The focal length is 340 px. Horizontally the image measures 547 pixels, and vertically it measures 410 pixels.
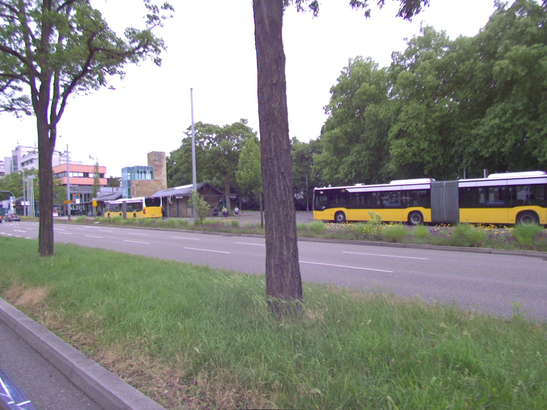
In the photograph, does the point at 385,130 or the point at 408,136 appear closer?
the point at 408,136

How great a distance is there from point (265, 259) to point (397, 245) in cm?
654

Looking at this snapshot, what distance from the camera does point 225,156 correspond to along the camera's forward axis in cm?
4494

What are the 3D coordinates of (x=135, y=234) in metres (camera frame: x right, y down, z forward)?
(-9.82, 2.08, 24.15)

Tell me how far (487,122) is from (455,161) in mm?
4364

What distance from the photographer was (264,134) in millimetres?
4137

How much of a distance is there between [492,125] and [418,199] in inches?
258

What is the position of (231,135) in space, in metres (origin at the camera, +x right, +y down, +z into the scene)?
(-5.25, -8.32, 42.11)

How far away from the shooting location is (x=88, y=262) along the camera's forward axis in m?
8.71

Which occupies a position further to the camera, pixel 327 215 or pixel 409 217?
pixel 327 215

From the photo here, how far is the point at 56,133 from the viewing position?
1018 cm

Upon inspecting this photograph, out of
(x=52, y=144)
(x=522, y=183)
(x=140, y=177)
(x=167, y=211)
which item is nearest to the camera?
(x=52, y=144)

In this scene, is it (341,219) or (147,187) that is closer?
(341,219)

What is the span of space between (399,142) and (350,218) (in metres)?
6.47

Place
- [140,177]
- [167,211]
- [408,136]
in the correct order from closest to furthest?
[408,136], [167,211], [140,177]

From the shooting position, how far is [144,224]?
99.7 ft

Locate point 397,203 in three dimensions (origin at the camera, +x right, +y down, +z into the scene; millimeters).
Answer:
(8577, -106, 23856)

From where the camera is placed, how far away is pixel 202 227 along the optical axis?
78.6ft

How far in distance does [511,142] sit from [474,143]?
295cm

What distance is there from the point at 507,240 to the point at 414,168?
16.6m

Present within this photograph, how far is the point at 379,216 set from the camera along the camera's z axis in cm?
1633

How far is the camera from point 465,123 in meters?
24.3

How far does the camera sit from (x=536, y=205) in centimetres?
1852
